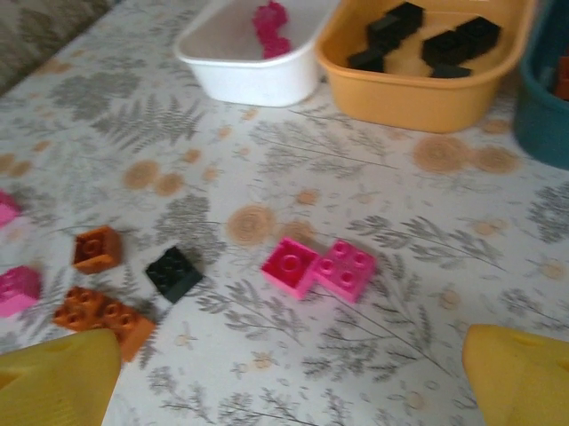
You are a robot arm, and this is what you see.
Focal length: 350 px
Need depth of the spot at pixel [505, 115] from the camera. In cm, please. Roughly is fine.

30 centimetres

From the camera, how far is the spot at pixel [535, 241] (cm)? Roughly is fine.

24 centimetres

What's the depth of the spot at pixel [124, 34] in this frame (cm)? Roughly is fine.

57 centimetres

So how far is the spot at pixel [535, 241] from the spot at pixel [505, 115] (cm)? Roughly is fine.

13 centimetres

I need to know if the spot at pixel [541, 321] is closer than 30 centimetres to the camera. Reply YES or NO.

YES

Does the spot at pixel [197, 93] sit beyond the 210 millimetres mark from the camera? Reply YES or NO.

YES

